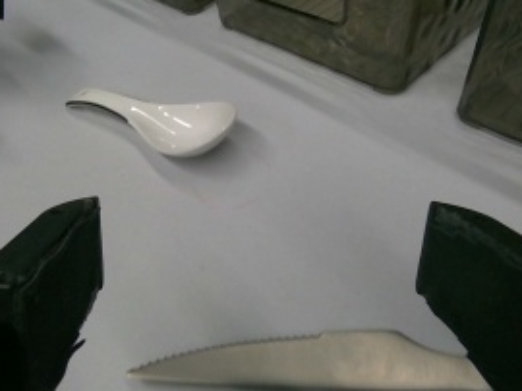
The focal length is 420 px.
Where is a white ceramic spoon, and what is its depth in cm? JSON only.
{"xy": [167, 122], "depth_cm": 23.2}
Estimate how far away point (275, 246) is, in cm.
18.1
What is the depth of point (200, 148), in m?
0.21
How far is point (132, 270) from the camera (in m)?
0.19
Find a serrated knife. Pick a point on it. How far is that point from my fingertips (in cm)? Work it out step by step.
Where the fingertips would meet: pixel (251, 214), depth ≈ 11.2 cm
Serrated knife: pixel (310, 364), depth ≈ 14.6 cm
Ahead = object depth − fingertip depth = 14.6 − 11.2 = 3.4 cm
Right of the fingertips ≈ 2.3 cm
Down from the fingertips ≈ 5.4 cm
Total distance = √(ahead² + right² + down²) = √(3.4² + 2.3² + 5.4²) = 6.8 cm
